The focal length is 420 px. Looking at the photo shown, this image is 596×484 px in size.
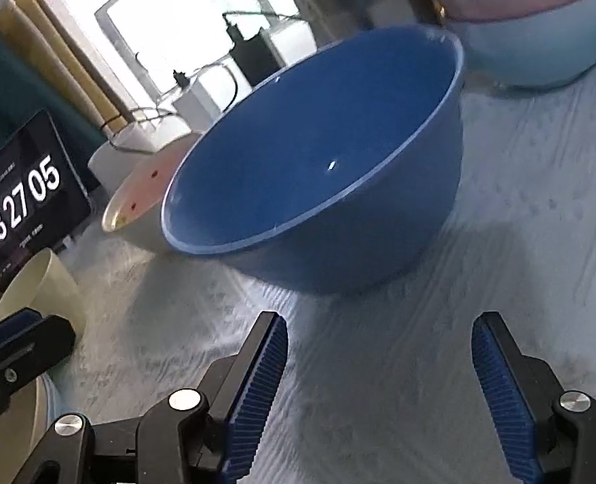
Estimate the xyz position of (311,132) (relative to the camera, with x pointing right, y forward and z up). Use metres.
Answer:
(0.008, 0.263, 0.070)

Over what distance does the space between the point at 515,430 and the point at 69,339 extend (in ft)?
0.551

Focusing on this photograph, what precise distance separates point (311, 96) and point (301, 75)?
1.5 centimetres

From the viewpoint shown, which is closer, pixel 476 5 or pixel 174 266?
pixel 476 5

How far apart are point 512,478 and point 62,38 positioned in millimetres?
620

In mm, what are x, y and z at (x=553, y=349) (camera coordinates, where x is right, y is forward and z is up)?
(95, 135, -44)

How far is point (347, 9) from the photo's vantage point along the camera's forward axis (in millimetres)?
242

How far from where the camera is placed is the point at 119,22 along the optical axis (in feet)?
5.834

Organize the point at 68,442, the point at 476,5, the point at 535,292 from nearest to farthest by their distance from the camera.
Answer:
the point at 68,442 < the point at 535,292 < the point at 476,5

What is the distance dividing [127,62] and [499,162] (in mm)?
2152

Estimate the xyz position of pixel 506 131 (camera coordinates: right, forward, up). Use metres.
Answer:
(0.126, 0.226, 0.068)

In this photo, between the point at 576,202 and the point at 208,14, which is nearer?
the point at 576,202

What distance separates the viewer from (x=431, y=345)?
17.0 cm

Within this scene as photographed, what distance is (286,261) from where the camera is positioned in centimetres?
15.0

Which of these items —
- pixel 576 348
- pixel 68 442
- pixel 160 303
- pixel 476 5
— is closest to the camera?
pixel 68 442

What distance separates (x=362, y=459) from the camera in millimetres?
153

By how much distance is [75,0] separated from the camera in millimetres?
1644

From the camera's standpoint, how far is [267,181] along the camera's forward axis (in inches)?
10.29

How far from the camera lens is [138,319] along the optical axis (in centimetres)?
31.9

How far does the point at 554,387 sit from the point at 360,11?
247 millimetres

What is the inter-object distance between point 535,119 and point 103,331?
1.225ft

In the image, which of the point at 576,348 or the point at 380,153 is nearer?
the point at 576,348

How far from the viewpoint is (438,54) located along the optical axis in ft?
0.577
